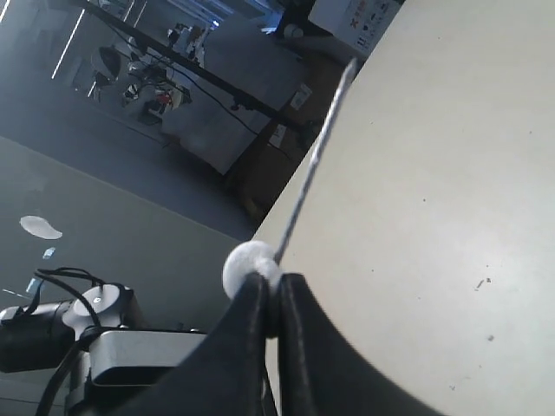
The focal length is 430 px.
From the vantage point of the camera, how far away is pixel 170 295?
1701mm

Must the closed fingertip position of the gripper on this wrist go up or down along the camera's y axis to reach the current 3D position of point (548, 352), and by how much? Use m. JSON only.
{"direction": "down", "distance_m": 0.084}

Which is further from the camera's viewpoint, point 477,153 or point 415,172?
point 415,172

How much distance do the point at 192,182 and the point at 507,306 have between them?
1769 mm

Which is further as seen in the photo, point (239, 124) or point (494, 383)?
point (239, 124)

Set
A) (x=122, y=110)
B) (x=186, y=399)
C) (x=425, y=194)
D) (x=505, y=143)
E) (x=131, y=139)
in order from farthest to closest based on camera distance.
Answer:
(x=122, y=110), (x=131, y=139), (x=425, y=194), (x=505, y=143), (x=186, y=399)

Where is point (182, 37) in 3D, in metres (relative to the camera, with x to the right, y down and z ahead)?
(-0.822, -1.338, 3.759)

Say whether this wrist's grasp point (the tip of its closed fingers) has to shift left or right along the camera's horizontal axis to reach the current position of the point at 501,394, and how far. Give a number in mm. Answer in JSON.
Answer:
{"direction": "right", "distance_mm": 169}

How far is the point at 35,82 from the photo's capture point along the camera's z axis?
2.201 m

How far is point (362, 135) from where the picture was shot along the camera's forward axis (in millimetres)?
722

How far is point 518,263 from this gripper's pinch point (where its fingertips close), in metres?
0.316

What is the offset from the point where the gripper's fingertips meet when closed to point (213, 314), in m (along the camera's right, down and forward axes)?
(-0.257, 0.477, 1.640)

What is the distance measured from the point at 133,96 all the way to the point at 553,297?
2.748 m

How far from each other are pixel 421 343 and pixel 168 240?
134.2cm

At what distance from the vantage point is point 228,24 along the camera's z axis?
196.2 centimetres

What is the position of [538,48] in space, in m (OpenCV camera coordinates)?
(0.280, -0.152, 0.460)

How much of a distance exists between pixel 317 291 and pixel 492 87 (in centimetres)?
34.5

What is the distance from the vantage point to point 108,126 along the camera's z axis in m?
2.183

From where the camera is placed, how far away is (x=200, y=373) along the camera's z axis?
0.070 m

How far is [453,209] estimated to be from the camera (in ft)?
1.491

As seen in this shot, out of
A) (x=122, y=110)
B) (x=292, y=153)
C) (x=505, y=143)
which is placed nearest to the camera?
(x=505, y=143)

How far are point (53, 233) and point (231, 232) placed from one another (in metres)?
0.639

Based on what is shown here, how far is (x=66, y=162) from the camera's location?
59.72 inches

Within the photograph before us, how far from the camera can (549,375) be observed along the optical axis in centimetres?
29.9

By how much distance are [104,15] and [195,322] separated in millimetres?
1181

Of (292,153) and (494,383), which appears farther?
(292,153)

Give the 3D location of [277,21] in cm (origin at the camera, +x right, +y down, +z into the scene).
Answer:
(0.7, -83.5, 211.6)
